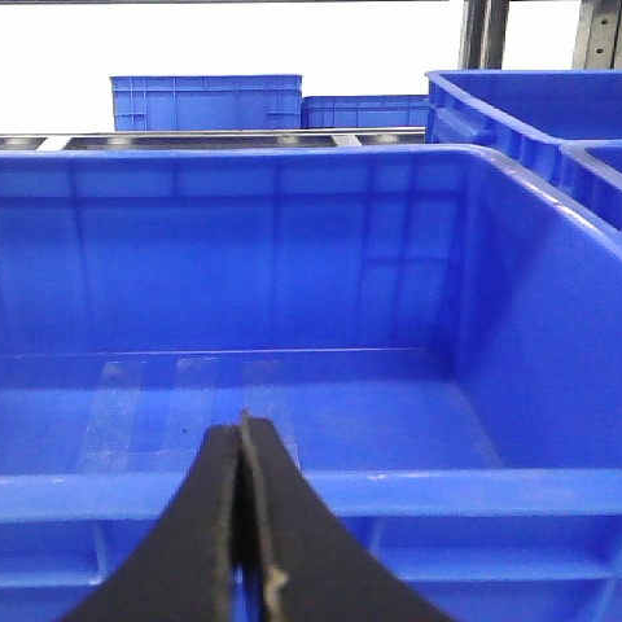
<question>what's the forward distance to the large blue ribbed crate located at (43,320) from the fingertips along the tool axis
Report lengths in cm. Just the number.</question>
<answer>33.4</answer>
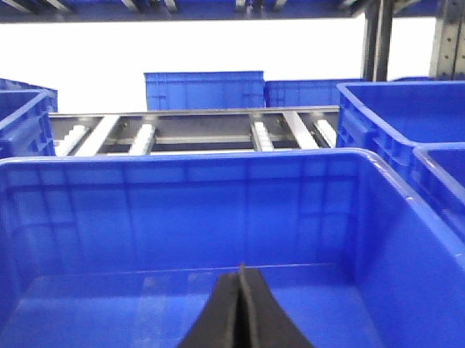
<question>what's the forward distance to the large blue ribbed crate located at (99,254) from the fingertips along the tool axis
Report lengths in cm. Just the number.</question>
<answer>34.0</answer>
